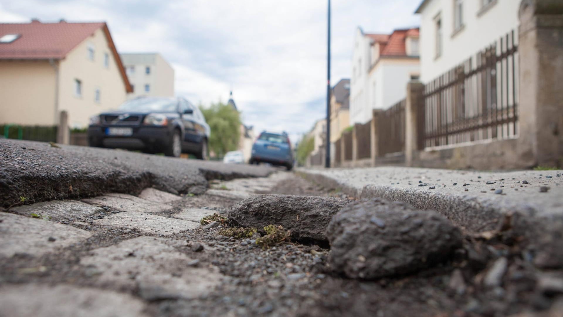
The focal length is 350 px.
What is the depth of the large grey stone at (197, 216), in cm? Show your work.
Endpoints: (173, 216), (216, 211)
Physical size ≈ 32.8 cm
Size in the image = √((216 − 173)² + (216 − 211)²) = 43 px
Depth = focal length × physical size ÷ size in the image = 350 × 32.8 ÷ 43 = 267.0 cm
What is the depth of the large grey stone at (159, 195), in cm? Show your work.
Endpoints: (142, 190), (178, 200)
Physical size ≈ 33.9 cm
Size in the image = √((178 − 142)² + (200 − 190)²) = 37 px
Depth = focal length × physical size ÷ size in the image = 350 × 33.9 ÷ 37 = 320.7 cm
